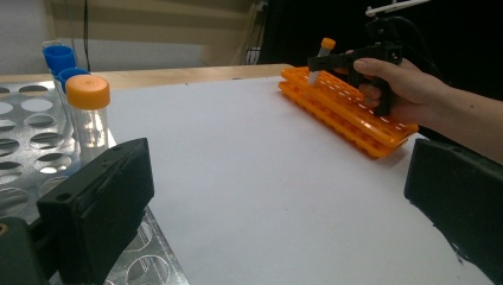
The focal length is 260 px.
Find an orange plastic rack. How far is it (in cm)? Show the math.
Pixel: (330, 99)
Edges: (281, 73), (400, 145)
Size in pixels = sqrt((400 - 281)^2 + (145 - 73)^2) = 139 px
True size: about 24.2 cm
Distance = focal length * true size / size in pixels = 260 * 24.2 / 139 = 45.3 cm
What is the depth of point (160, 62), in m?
2.115
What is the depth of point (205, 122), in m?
0.371
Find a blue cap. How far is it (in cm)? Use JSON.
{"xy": [58, 54], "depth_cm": 16.3}
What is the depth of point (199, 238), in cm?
22.7
